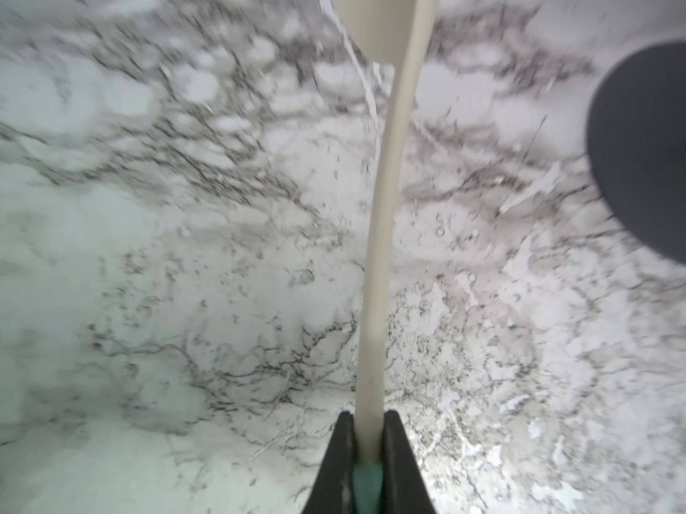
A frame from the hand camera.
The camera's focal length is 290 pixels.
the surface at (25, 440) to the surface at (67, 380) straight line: 3.2 cm.
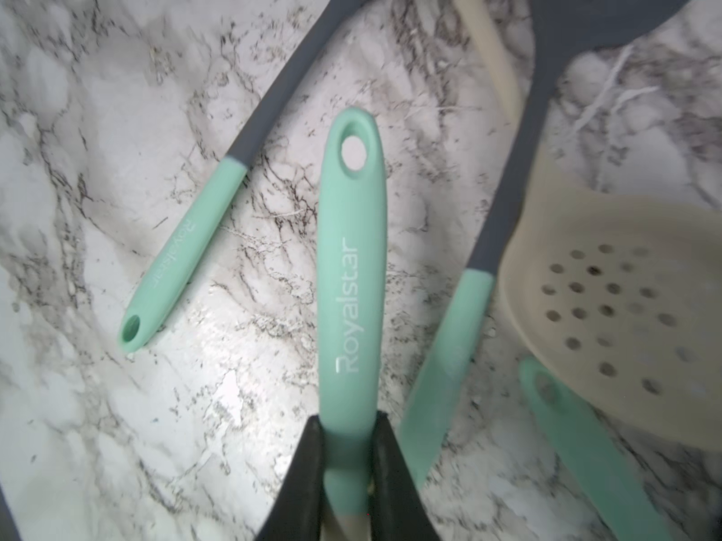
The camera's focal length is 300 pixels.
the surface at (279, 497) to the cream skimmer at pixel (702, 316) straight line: 18.0 cm.
